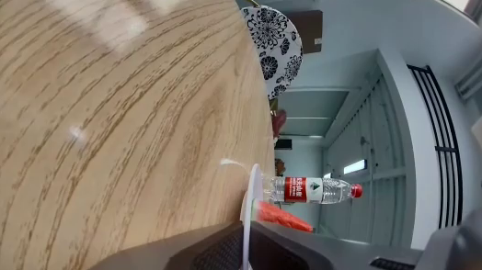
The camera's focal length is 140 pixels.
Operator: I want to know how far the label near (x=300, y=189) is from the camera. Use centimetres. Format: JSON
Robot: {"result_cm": 29.0}
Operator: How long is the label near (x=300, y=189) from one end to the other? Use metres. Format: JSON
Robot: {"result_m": 0.084}
